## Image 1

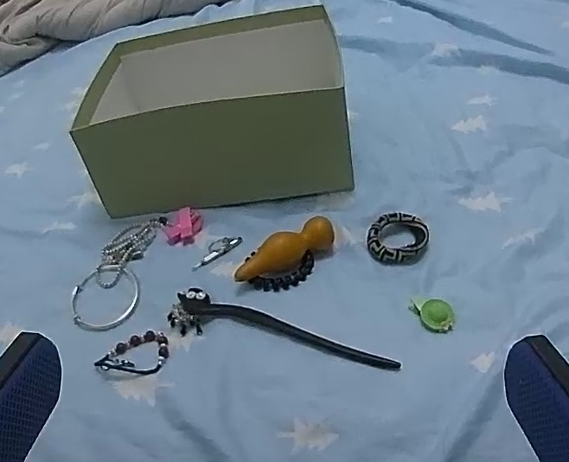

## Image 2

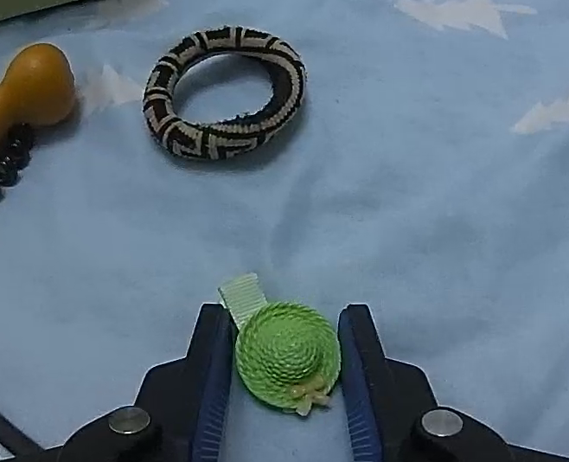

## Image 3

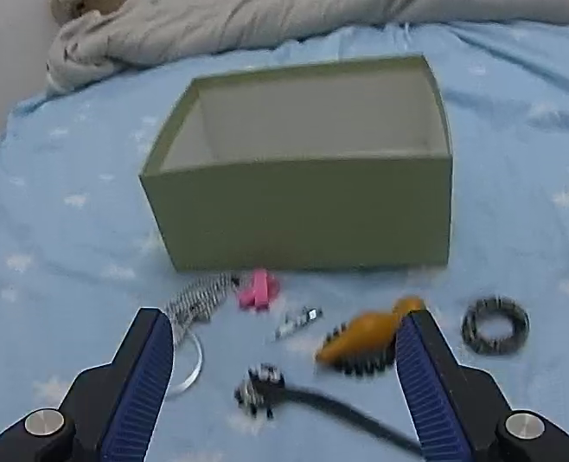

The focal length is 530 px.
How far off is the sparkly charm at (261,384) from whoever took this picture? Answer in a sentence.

It's about 35.3 cm away.

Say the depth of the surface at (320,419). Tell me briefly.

Approximately 33.2 cm.

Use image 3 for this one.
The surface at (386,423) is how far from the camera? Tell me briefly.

32.2 cm.

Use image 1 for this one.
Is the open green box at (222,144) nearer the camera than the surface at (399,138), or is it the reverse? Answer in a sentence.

The closer one is the open green box at (222,144).

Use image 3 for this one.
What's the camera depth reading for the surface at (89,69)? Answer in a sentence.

I'd say 90.2 cm.

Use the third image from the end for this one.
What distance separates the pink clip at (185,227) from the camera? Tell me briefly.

46.7 cm from the camera.

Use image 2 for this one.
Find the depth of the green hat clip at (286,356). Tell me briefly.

11.3 cm from the camera.

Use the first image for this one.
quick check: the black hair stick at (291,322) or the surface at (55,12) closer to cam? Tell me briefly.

The black hair stick at (291,322).

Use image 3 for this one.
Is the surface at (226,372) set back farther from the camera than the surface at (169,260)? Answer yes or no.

No

